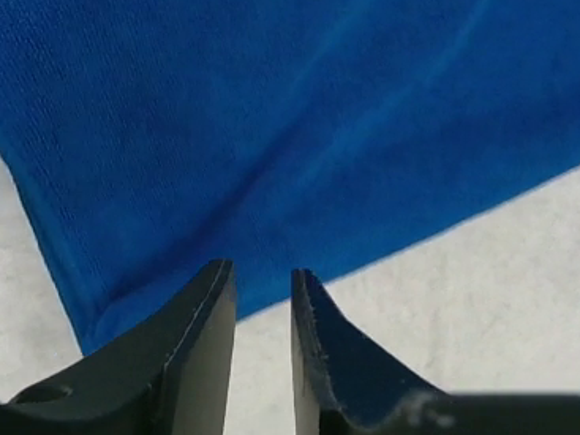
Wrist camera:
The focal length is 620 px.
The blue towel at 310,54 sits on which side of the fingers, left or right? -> Right.
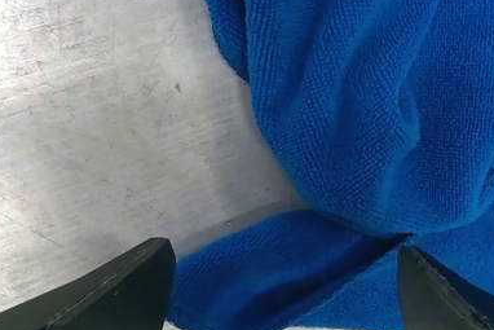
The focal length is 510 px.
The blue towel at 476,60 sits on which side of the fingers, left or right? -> Right.
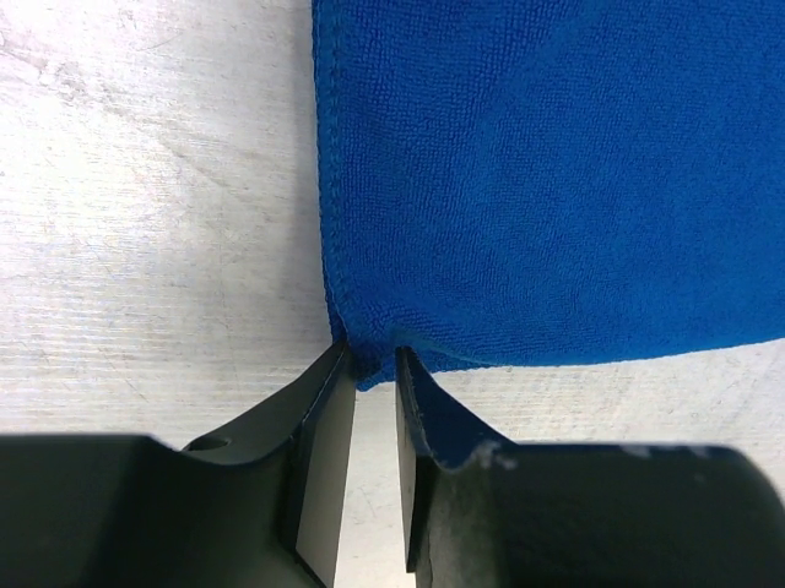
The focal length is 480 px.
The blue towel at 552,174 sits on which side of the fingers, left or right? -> Right.
